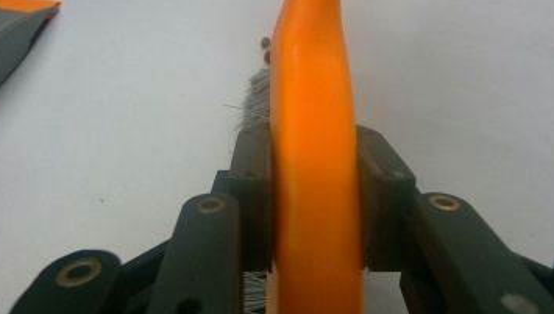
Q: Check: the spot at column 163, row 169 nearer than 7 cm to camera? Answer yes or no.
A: No
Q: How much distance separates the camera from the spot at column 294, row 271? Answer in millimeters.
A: 77 mm
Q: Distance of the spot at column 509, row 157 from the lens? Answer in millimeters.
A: 124 mm
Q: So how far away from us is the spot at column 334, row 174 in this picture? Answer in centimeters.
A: 8.1 cm
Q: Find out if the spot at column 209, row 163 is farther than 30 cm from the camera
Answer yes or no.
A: No
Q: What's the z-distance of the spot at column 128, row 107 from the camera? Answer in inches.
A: 7.3 in
